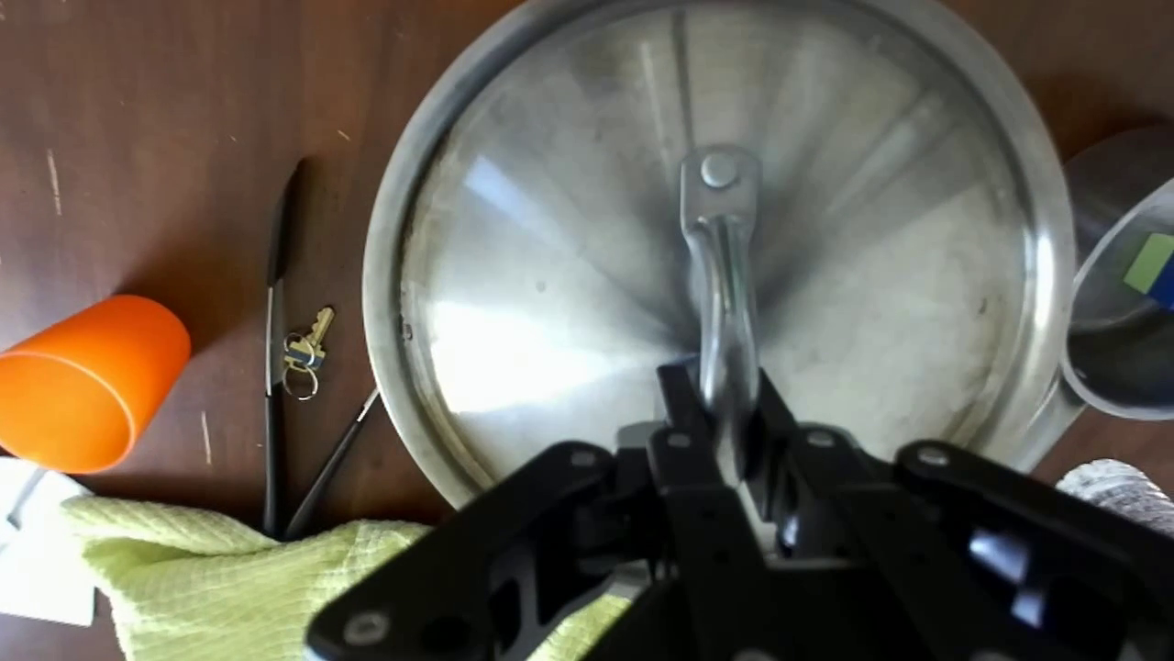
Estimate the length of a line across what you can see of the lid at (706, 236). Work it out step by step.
Real size ~ 18.3 cm
Edges: (367, 262), (1066, 209)
Size in the image = sqrt((1066 - 367)**2 + (262 - 209)**2) = 701 px
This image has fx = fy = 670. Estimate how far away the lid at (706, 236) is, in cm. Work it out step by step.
Depth = focal length * real size / size in the image = 670 * 18.3 / 701 = 17.5 cm
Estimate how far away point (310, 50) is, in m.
0.336
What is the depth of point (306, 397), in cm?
43.6
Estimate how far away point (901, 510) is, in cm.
9.8
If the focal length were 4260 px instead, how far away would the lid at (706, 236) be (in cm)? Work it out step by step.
Depth = focal length * real size / size in the image = 4260 * 18.3 / 701 = 111.2 cm
